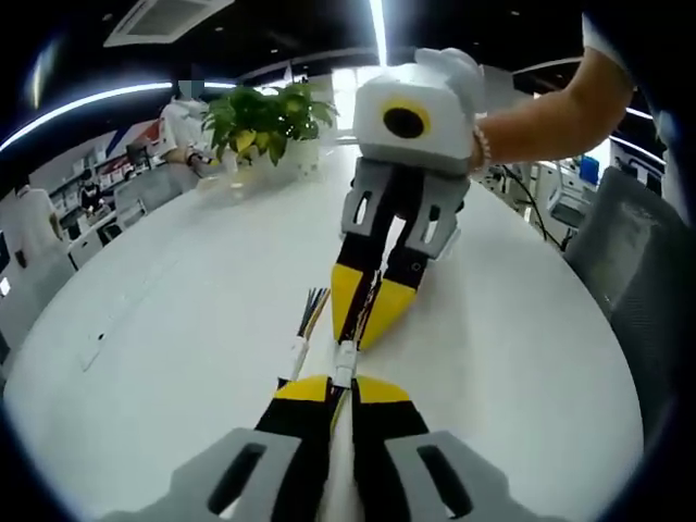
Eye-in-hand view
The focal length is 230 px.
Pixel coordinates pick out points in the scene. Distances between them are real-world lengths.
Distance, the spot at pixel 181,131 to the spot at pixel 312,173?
From the spot at pixel 181,131 to the spot at pixel 312,173 it is 101.9 centimeters.
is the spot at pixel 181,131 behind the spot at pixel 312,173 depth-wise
yes
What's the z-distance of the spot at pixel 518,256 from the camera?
Relative to the camera, the spot at pixel 518,256 sits at a depth of 22.5 centimeters.
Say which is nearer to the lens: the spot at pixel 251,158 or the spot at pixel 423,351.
Looking at the spot at pixel 251,158 and the spot at pixel 423,351, what sits nearer the lens is the spot at pixel 423,351.
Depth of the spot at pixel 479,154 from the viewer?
The depth of the spot at pixel 479,154 is 16.6 centimeters.
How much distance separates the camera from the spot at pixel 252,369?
Relative to the camera, the spot at pixel 252,369 sits at a depth of 14.0 centimeters.
